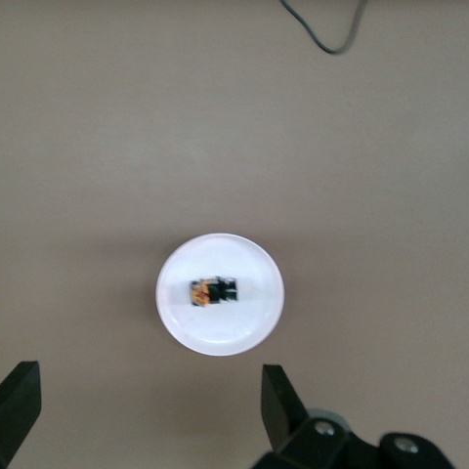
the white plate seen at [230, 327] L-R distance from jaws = right: 3.6 in
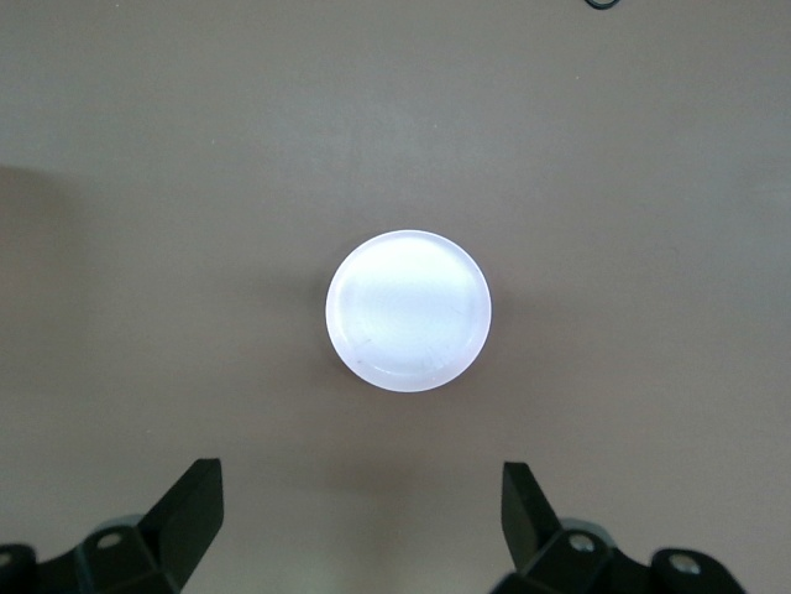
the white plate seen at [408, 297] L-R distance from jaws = right: 1.0 in
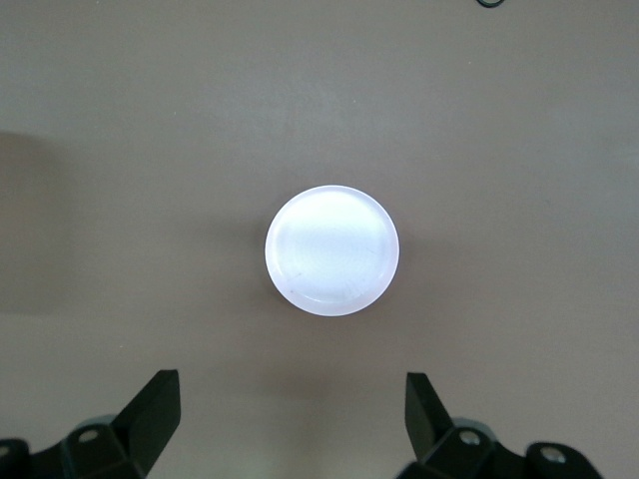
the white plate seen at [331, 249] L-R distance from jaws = right: 1.1 in
